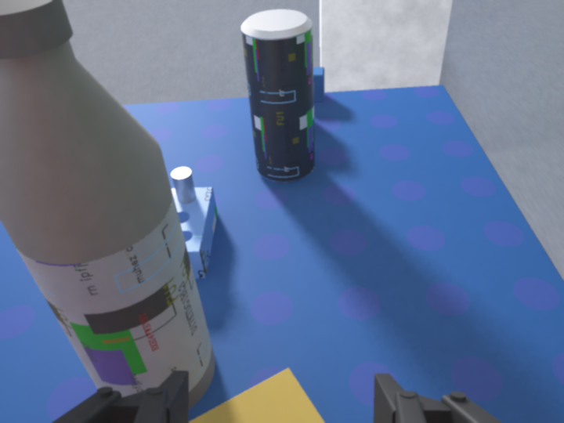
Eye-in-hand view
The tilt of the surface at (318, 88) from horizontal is 90°.
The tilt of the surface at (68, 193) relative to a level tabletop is 64°.
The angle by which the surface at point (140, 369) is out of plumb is 0°.
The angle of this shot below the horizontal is 40°.
